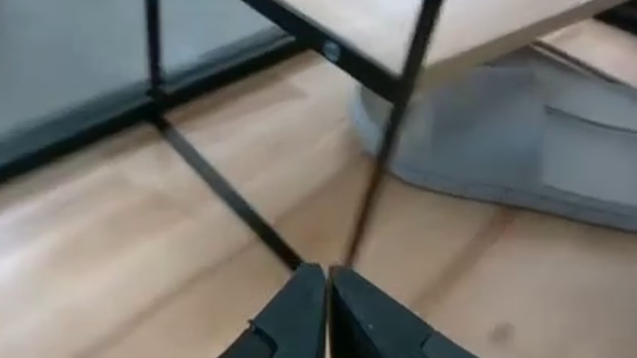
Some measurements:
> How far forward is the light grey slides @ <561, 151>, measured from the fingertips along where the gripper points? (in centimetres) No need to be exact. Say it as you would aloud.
Twenty-seven centimetres.
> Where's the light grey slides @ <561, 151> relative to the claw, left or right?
Right.
